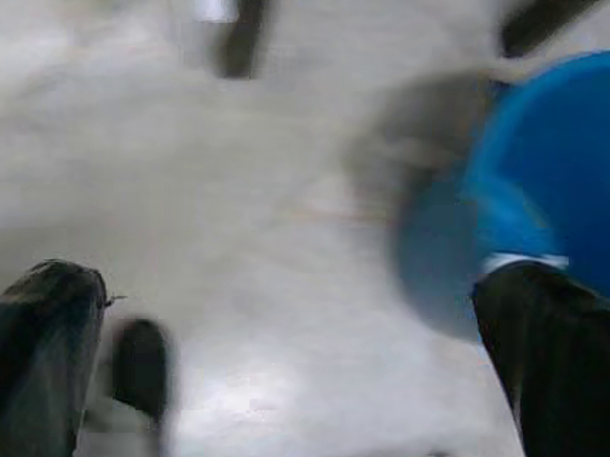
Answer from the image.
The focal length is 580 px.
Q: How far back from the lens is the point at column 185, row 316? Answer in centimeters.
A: Roughly 61.6 centimeters.
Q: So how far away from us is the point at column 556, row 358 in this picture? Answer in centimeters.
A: Roughly 8.0 centimeters.
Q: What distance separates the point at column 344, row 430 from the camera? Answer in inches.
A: Roughly 25.6 inches.
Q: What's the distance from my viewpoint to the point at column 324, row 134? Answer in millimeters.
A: Roughly 666 millimeters.
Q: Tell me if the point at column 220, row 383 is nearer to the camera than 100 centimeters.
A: Yes.
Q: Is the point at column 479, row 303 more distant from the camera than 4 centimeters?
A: Yes.
